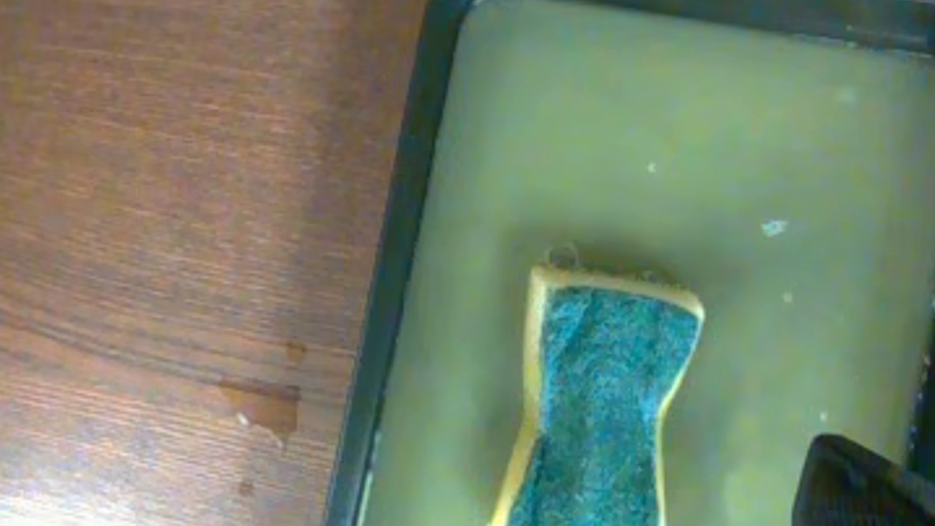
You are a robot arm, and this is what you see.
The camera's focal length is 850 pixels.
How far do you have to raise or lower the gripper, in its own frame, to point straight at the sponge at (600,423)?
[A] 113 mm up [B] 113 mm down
B
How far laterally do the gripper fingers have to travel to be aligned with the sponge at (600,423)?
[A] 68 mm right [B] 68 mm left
A
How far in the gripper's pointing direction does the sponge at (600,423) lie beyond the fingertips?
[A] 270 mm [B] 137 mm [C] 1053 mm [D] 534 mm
B
